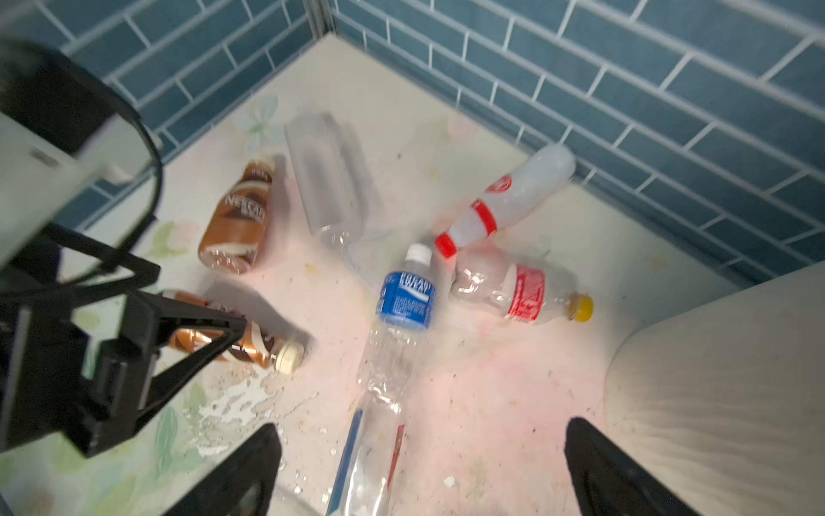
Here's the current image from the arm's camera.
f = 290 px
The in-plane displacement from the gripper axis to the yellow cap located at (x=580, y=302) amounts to 18.9 cm to the right and 9.7 cm down.
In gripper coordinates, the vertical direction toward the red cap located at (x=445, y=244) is down.
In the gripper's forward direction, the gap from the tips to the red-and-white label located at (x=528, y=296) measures 21.6 cm.
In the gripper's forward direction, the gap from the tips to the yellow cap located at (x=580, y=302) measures 22.6 cm.
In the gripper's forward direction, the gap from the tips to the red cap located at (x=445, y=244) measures 29.0 cm.
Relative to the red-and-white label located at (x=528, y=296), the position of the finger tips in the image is lower.
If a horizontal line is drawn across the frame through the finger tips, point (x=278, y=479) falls below it.
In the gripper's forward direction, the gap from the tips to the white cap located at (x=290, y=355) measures 18.8 cm.
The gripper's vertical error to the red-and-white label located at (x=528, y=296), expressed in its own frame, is 8.4 cm down.
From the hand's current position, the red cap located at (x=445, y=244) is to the right.
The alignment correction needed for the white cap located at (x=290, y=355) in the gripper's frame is 14.5 cm to the left and 14.2 cm down.
